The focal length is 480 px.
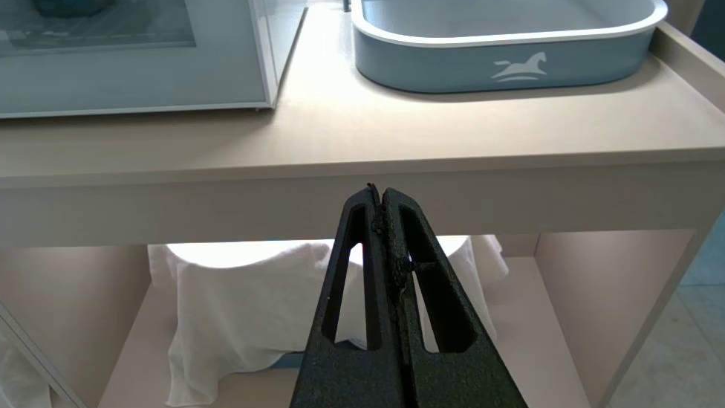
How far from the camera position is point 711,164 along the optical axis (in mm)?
462

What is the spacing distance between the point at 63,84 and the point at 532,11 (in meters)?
0.615

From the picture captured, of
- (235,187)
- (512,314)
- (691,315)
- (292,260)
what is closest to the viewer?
(235,187)

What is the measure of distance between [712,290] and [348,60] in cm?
142.6

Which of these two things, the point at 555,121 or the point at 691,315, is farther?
the point at 691,315

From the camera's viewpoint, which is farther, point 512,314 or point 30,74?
point 512,314

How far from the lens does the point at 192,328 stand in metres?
0.750

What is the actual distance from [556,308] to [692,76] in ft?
1.634

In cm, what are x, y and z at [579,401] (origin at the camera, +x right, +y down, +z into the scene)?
(35.2, 32.1, 77.8)

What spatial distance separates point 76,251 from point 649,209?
2.594 feet

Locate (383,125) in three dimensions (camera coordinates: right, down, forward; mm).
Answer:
(20, -77, 487)

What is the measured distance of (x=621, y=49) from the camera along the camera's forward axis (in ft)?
1.700

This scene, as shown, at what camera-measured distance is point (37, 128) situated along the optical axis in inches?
19.95

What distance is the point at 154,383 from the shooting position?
2.659 ft

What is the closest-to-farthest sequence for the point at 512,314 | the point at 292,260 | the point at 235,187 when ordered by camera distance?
the point at 235,187, the point at 292,260, the point at 512,314

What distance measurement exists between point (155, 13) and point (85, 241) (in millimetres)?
249

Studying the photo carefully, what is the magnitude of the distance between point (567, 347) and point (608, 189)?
47.8cm

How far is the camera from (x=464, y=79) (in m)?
0.524

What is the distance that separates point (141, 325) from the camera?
2.961ft

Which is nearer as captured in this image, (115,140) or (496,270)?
(115,140)

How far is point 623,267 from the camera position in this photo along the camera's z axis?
2.187 ft

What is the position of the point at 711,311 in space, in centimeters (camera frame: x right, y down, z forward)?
(100.1, 31.1, 140.6)

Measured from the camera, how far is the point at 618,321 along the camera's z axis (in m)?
0.683
